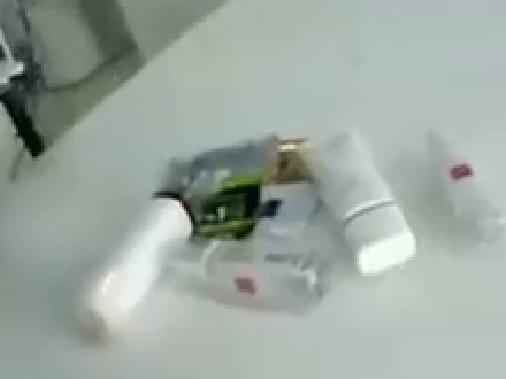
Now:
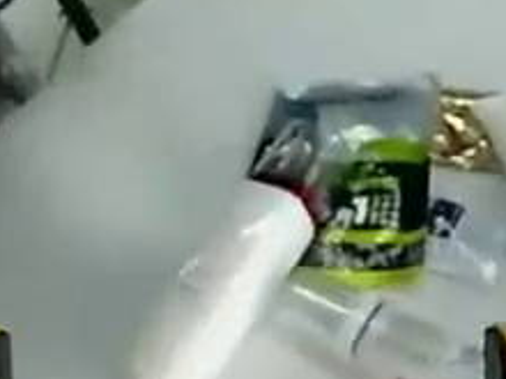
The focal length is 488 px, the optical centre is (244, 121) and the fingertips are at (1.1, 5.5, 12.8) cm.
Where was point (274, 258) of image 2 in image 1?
[164, 234]
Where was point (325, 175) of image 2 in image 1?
[198, 198]
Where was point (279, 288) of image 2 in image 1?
[172, 255]
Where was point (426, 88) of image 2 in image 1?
[269, 143]
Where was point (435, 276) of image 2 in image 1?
[264, 235]
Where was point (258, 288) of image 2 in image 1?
[156, 250]
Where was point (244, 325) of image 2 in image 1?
[152, 277]
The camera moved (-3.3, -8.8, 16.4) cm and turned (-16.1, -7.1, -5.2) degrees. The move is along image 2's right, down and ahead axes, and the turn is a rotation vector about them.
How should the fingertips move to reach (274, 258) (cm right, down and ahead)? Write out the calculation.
Same point in image 1: (164, 234)
Lens distortion: small
With the camera's turn undone = (164, 234) rotated by (16.1, 7.1, 5.2) degrees = (223, 90)
Shift in y = 90 − 258 = -168 px
Pixels from centre = 90 − 121 = -31 px
Depth = (focal length × move down − pixels from centre × move ahead) ÷ shift = (488 × (-8.8) − (-31) × 16.4) ÷ (-168) = (-4294.4 − (-508.4)) ÷ (-168) = -3786 ÷ (-168) = 22.5 cm
Right of the camera ≈ 1.4 cm
Down from the camera ≈ 6.5 cm
Offset = (right, down, depth) − fingertips = (1.4, 6.5, 22.5) − (1.1, 5.5, 12.8) = (0.3, 1.0, 9.7) cm
Between the fingers? no
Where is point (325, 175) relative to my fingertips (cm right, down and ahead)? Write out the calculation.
Same point in image 1: (198, 198)
Lens distortion: small
With the camera's turn undone = (198, 198) rotated by (16.1, 7.1, 5.2) degrees = (258, 58)
Shift in y = 58 − 175 = -117 px
Pixels from centre = 58 − 121 = -63 px
Depth = (focal length × move down − pixels from centre × move ahead) ÷ shift = (488 × (-8.8) − (-63) × 16.4) ÷ (-117) = (-4294.4 − (-1033.2)) ÷ (-117) = -3261.2 ÷ (-117) = 27.9 cm
Right of the camera = (x − centre x) × depth ÷ focal length = (325 − 244) × 27.9 ÷ 488 = 4.6 cm
Down from the camera = (y − centre y) × depth ÷ focal length = (175 − 121) × 27.9 ÷ 488 = 3.1 cm
Offset = (right, down, depth) − fingertips = (4.6, 3.1, 27.9) − (1.1, 5.5, 12.8) = (3.5, -2.4, 15.1) cm
Between the fingers? no
